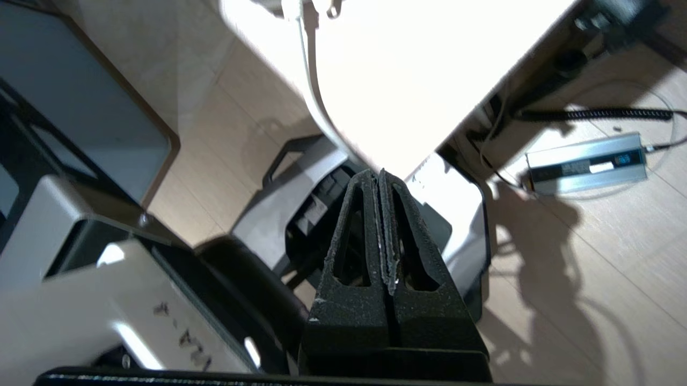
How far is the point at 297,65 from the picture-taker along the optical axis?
0.223 meters

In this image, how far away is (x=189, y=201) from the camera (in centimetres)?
136.5

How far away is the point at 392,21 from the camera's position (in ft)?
0.640

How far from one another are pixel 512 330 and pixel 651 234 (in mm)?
395

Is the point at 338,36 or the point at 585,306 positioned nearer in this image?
the point at 338,36

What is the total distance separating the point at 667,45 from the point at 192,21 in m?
1.358

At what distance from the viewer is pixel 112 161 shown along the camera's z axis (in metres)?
1.133

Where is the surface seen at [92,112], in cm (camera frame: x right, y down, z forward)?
(-85.5, -27.7, 116.2)

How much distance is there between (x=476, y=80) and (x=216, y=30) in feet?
4.086

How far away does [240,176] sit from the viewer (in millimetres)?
1233

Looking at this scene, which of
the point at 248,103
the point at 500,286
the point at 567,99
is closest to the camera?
the point at 567,99

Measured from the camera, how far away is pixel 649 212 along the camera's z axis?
0.751m

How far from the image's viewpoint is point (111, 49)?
144.7cm

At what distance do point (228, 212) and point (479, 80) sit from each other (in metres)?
1.218

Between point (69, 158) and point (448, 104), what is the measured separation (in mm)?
336

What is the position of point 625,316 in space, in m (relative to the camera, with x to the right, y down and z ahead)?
(0.660, 0.286, 0.801)

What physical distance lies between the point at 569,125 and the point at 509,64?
77.0 centimetres

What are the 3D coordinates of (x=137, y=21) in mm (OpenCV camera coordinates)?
(-828, -693, 1373)

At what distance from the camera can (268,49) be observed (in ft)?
0.763

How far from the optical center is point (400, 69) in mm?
197

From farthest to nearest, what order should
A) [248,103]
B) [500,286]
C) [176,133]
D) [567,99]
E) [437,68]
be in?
1. [176,133]
2. [248,103]
3. [500,286]
4. [567,99]
5. [437,68]

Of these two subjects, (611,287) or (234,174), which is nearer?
(611,287)
